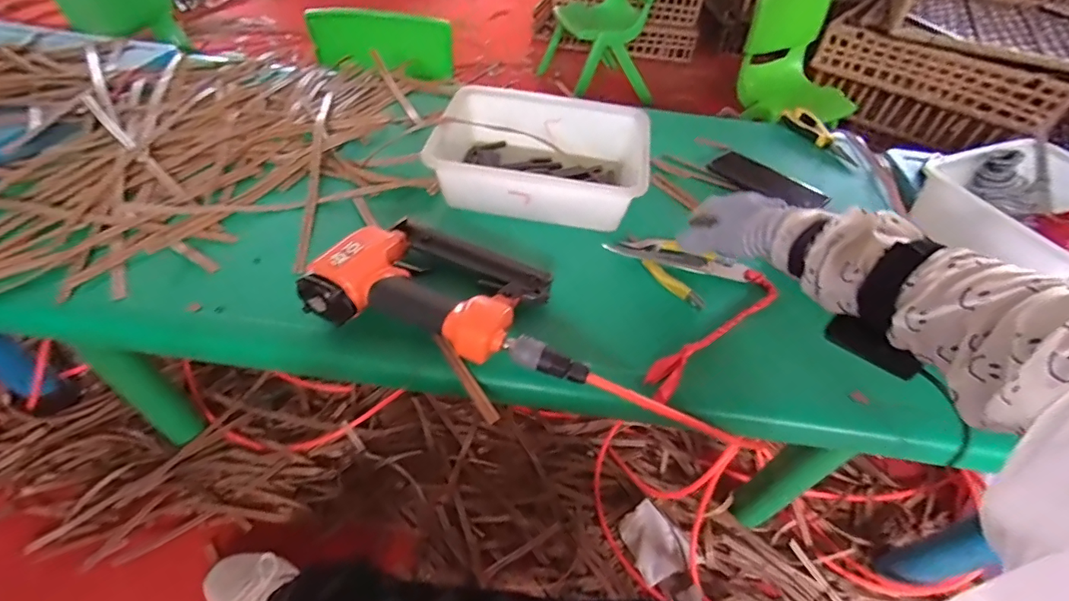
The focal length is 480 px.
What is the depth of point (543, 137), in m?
0.634
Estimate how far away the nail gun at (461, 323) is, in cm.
51.5
